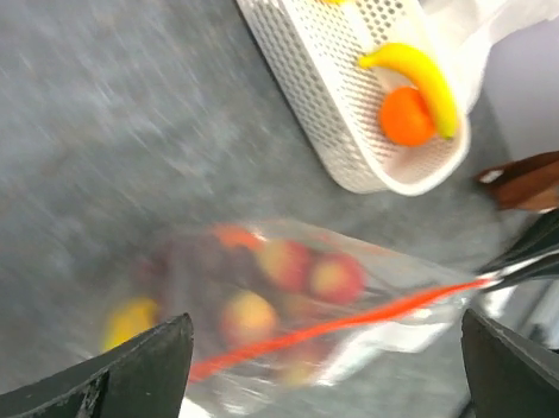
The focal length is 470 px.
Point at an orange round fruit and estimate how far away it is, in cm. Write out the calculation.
Position in the image: (407, 118)
Edges: (393, 90), (416, 147)
Span in pixels = √((416 - 393)² + (147 - 90)²) = 61 px
True span ≈ 7.8 cm
Distance = focal length × true span / span in pixels = 470 × 7.8 / 61 = 60.1 cm
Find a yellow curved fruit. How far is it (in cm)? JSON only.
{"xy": [419, 76], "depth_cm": 60.0}
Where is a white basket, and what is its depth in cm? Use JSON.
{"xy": [313, 95], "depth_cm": 49.5}
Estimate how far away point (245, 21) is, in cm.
52.0
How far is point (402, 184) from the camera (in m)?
0.52
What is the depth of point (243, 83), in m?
0.50
